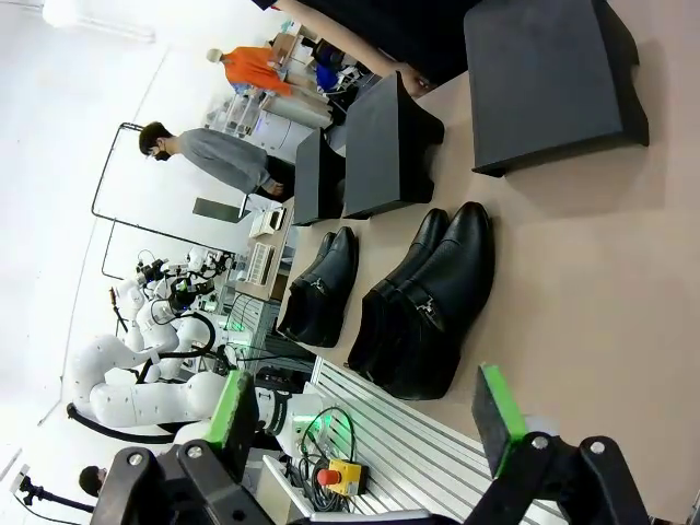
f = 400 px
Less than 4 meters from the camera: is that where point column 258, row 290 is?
yes
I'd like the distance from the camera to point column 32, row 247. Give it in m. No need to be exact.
3.9
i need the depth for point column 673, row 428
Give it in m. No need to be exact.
0.2
